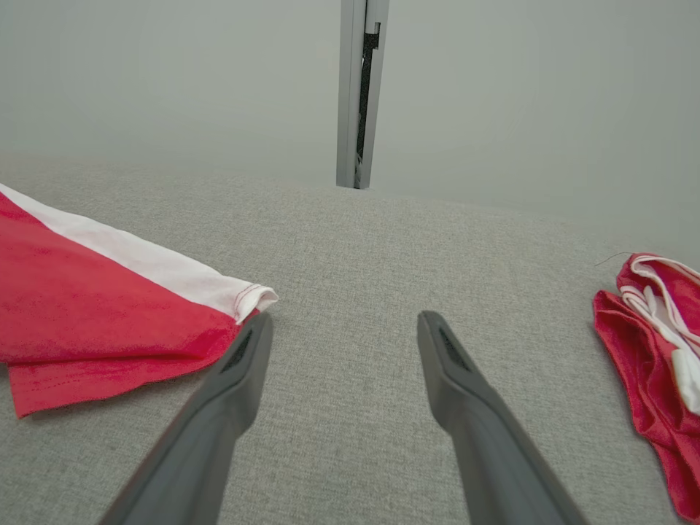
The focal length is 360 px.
In camera coordinates, point column 685, row 220 has a depth of sixty-two centimetres.
Measured from the camera, the farther of point column 354, row 249 and point column 271, row 165 is point column 271, row 165.
In this image, the depth of point column 166, row 339 is roughly eighteen centimetres.
The distance from the camera to point column 680, row 371 is seventeen centimetres.
